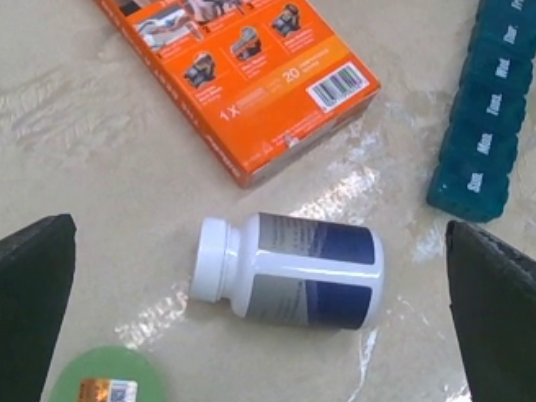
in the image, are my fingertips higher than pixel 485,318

yes

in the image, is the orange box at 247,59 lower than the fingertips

no

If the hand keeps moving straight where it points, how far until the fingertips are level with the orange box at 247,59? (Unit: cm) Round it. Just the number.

19

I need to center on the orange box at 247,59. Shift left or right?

left

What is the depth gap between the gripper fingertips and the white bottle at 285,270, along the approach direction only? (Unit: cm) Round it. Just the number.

6

